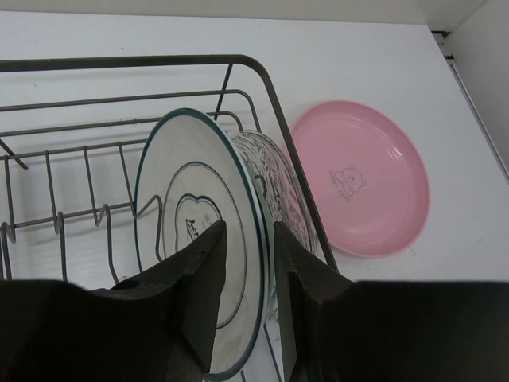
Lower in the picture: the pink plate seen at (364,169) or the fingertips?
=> the fingertips
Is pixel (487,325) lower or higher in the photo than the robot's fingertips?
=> lower
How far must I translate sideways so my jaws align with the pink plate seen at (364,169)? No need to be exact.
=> right by 14 cm
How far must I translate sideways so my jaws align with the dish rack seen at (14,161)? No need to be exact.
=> left by 22 cm
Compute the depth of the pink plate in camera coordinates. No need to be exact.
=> 40 cm
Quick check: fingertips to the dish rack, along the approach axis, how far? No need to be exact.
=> 12 cm
